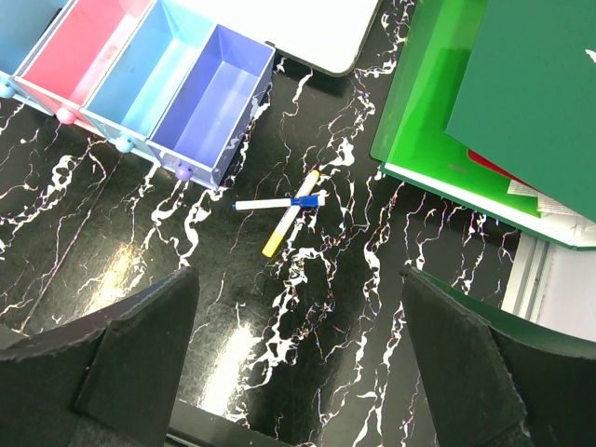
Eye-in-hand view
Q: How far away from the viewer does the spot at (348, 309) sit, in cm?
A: Depth: 44.0 cm.
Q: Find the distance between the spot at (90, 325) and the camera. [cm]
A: Close to 8.9 cm.
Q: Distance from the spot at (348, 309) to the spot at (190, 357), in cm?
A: They're about 19.1 cm apart.
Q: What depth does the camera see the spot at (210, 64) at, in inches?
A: Maybe 17.8 in.
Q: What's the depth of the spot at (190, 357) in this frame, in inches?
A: It's roughly 16.2 in from the lens.
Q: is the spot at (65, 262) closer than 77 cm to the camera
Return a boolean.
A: True
